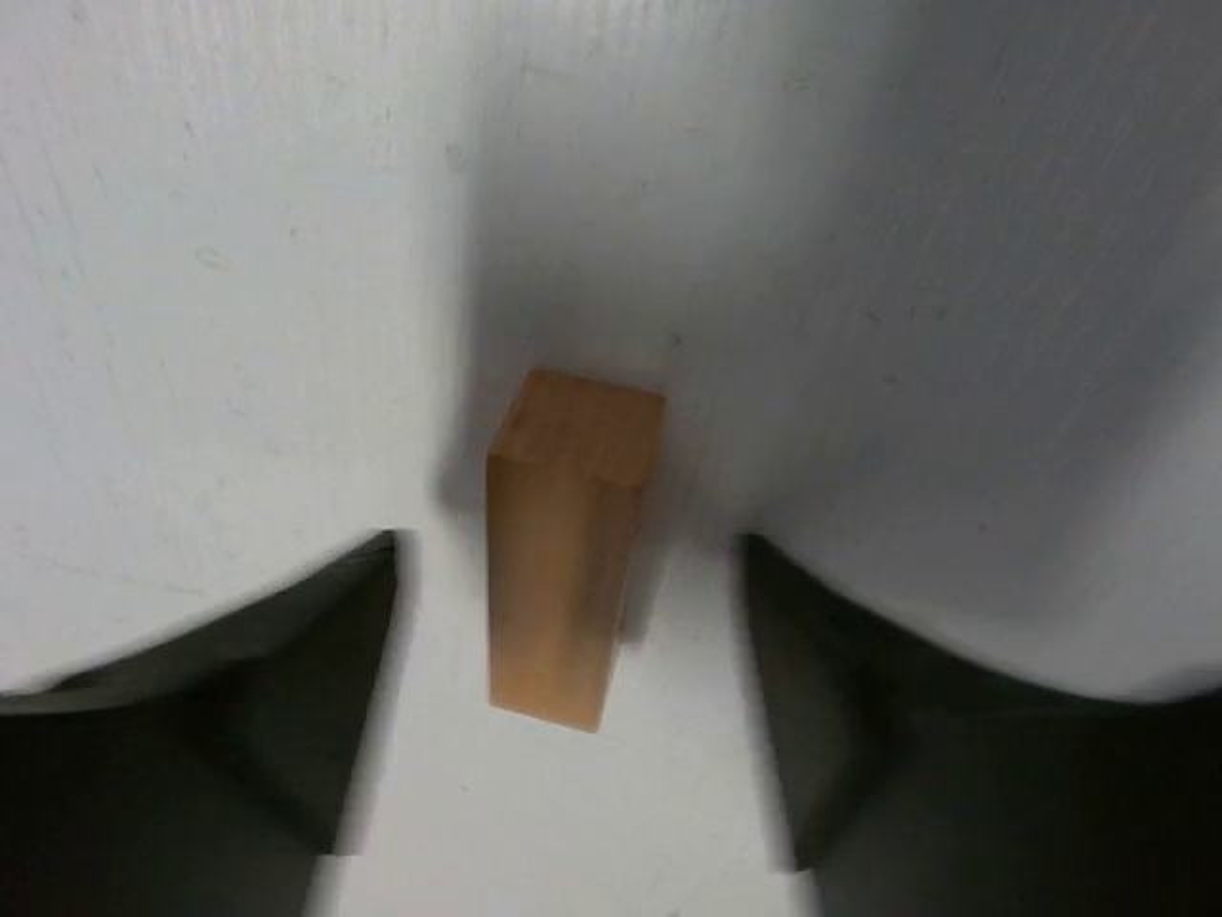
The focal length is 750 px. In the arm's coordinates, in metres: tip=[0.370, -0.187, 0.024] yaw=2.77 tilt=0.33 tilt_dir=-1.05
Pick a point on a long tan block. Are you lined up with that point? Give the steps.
Long tan block: pixel (569, 574)
Where the gripper would land: (569, 550)
Error right in the picture: about 0.005 m
Error up in the picture: about 0.011 m, ignoring height (the point only appears below the landing spot because of the viewpoint)
Picture right, in the arm's axes = (cos(yaw), sin(yaw)) = (cos(2.77), sin(2.77)) = (-0.932, 0.363)
Picture up, in the arm's axes = (-sin(yaw), cos(yaw)) = (-0.363, -0.932)
Move = error right * picture right + error up * picture up = 0.005 * (-0.932, 0.363) + 0.011 * (-0.363, -0.932) = (-0.009, -0.008) m
Goal = tip + move = (0.370, -0.187) + (-0.009, -0.008) = (0.361, -0.195) m
Length of the move = sqrt((-0.009)^2 + (-0.008)^2) = 0.012 m
Lined up (within 0.02 m)? 0.012 < 0.02, so yes
